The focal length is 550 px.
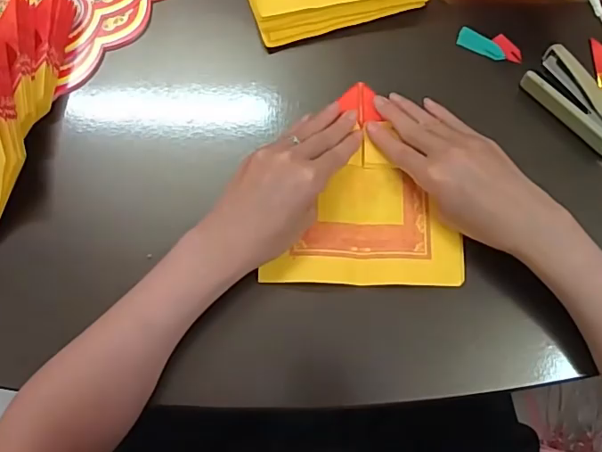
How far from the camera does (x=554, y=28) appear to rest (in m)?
0.480

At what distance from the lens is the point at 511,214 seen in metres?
0.373

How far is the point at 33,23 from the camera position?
43.5 cm

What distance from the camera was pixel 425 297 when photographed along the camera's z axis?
0.418m

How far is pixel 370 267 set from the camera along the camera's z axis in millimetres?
417

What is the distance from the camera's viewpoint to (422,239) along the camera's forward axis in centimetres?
42.3

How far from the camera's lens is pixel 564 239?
0.365 meters

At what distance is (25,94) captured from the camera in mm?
416
